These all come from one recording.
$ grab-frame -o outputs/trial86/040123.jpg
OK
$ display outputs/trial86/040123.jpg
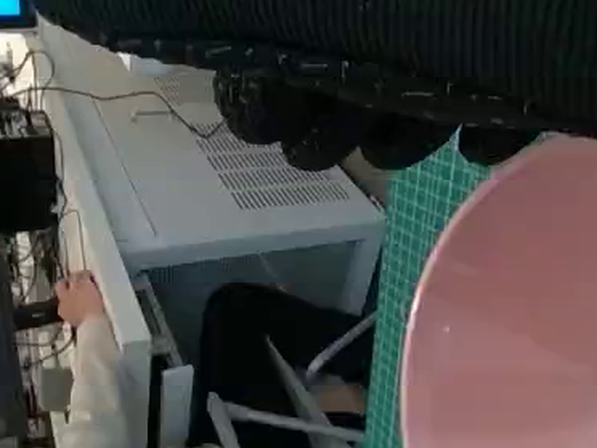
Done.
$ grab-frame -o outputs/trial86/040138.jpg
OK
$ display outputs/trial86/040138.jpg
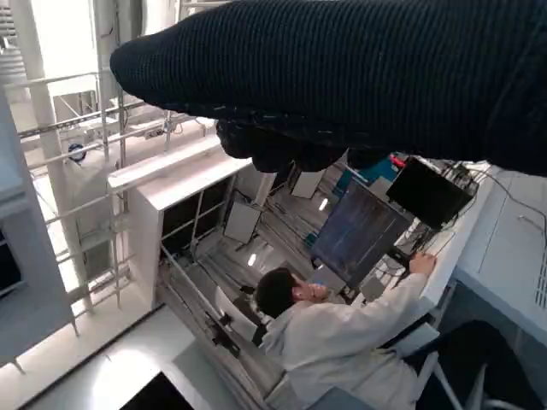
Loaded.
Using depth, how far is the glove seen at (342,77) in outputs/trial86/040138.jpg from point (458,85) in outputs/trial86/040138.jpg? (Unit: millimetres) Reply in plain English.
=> It's about 18 millimetres.
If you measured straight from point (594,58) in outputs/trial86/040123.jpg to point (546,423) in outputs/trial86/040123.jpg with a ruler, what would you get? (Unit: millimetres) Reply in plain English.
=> Estimated: 141 millimetres.
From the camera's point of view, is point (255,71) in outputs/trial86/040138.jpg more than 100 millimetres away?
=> No
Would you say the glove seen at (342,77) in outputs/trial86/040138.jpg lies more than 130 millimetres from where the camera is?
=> No
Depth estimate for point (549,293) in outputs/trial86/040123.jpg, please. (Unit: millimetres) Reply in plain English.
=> I'd estimate 161 millimetres.
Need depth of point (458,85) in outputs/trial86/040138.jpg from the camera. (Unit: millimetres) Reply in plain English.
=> Close to 50 millimetres.
